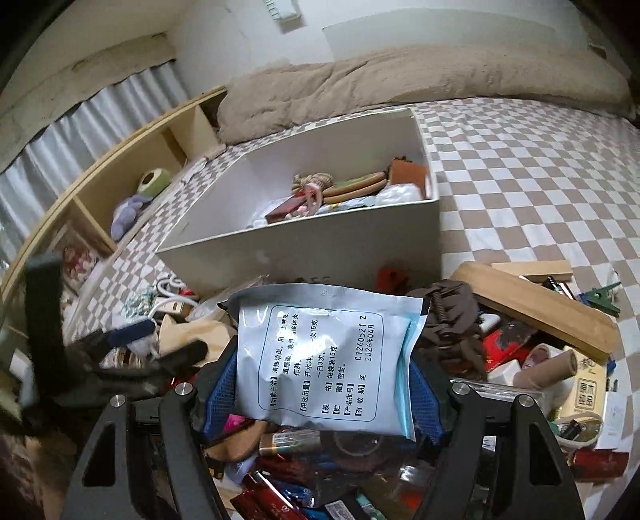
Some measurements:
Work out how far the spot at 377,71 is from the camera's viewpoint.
It's roughly 25.7 in from the lens.
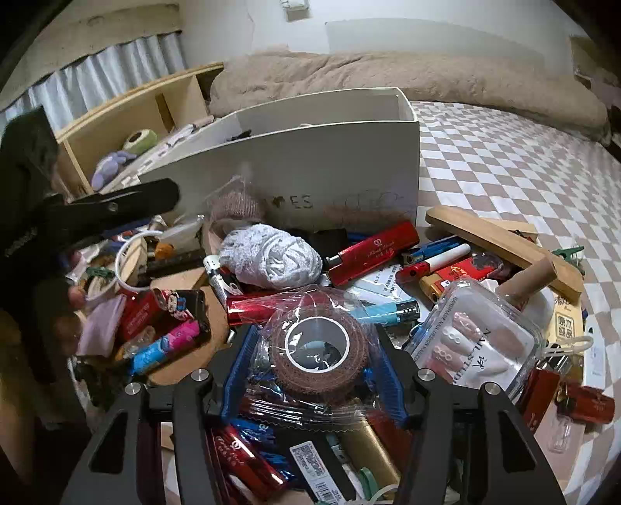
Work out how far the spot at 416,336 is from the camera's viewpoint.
It's roughly 4.8 in from the lens.
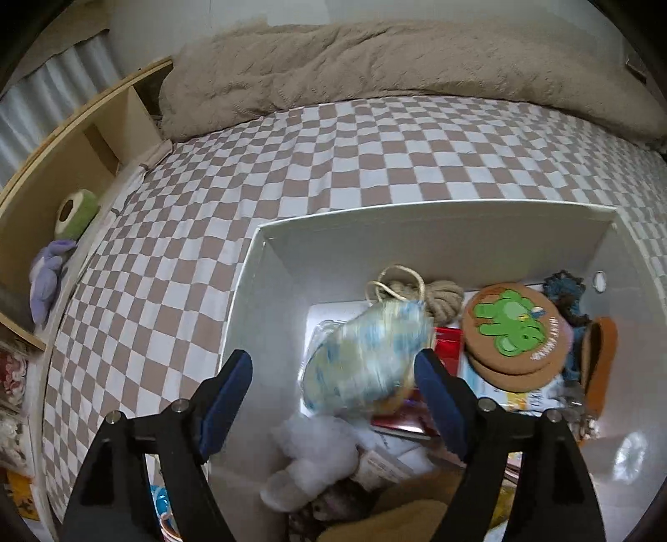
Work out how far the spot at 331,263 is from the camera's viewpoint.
It's roughly 7.6 in from the lens.
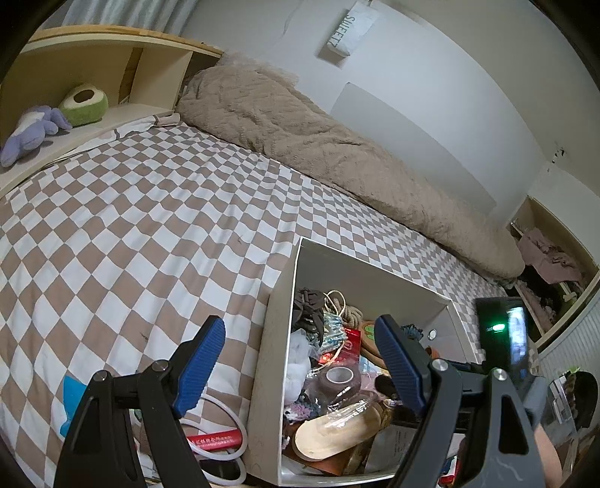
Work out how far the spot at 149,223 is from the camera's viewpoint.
It's roughly 12.2 in from the lens.
